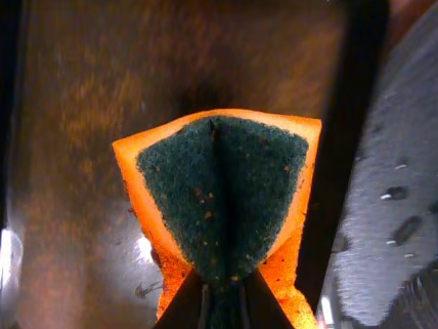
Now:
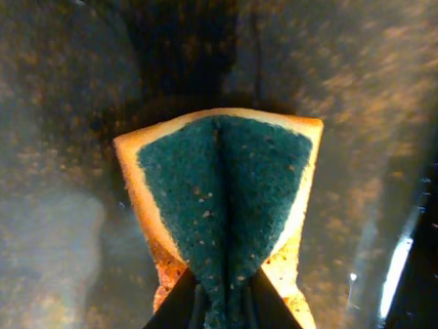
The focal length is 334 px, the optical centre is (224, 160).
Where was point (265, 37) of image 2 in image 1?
[210, 82]
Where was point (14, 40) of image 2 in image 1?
[76, 74]
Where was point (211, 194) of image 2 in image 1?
moved
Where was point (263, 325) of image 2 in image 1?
on the gripper
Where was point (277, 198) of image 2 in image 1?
moved
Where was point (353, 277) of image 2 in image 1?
hidden
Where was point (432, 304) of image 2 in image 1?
[312, 258]
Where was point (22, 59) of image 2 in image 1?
[78, 84]
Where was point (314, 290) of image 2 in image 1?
hidden
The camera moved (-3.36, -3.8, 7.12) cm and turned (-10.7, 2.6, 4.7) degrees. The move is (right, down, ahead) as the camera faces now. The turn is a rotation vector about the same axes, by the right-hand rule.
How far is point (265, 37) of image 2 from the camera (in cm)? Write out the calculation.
In image 1: (210, 82)
Lens distortion: small
With the camera's turn undone = (210, 82) rotated by (10.7, -2.6, -4.7) degrees = (184, 14)
Parallax in x = 184 - 265 = -81 px
Pixels from centre = 184 - 224 = -40 px
Depth = (focal length · move right - pixels from centre · move ahead) / parallax = (334 · (-3.36) - (-40) · 7.12) / (-81) = (-1122.24 - (-284.8)) / (-81) = -837.44 / (-81) = 10.3 cm
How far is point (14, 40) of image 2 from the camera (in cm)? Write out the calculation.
In image 1: (76, 74)
Lens distortion: small
With the camera's turn undone = (76, 74) rotated by (10.7, -2.6, -4.7) degrees = (37, 15)
Parallax in y = 15 - 40 = -25 px
Pixels from centre = 15 - 160 = -145 px
Depth = (focal length · move down - pixels from centre · move ahead) / parallax = (334 · (-3.8) - (-145) · 7.12) / (-25) = (-1269.2 - (-1032.4)) / (-25) = -236.8 / (-25) = 9.5 cm
